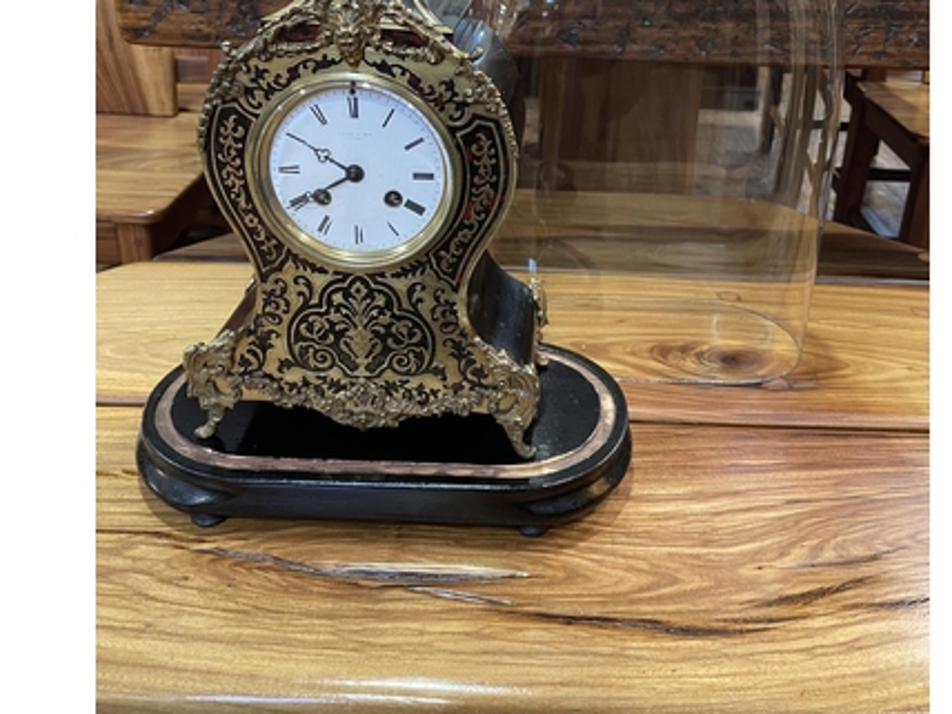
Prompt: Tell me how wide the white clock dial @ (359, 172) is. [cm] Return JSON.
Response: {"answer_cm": 9.5}

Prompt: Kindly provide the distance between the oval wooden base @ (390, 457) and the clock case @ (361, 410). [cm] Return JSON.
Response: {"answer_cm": 3.1}

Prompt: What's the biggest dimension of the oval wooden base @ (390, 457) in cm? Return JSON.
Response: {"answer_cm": 26.8}

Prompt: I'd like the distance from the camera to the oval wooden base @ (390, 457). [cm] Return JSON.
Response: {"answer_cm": 75.2}

